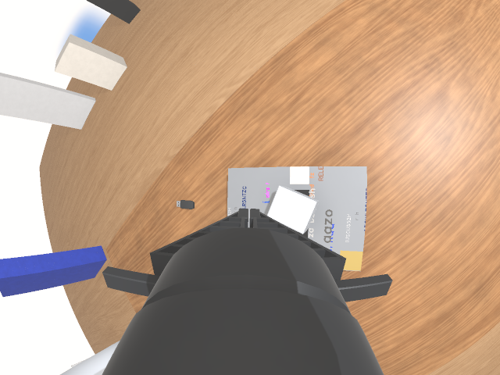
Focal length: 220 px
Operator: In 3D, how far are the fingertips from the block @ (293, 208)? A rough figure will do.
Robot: roughly 145 millimeters
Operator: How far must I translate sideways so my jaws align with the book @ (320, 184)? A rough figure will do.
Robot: 100 millimeters right
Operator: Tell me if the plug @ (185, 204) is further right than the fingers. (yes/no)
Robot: no
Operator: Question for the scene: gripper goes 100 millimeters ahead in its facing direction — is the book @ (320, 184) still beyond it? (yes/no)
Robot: yes
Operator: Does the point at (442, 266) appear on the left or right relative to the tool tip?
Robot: right
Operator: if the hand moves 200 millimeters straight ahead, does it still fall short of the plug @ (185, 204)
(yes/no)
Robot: yes
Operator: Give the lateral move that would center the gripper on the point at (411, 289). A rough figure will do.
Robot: 256 millimeters right
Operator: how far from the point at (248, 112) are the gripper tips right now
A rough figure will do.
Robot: roughly 283 millimeters
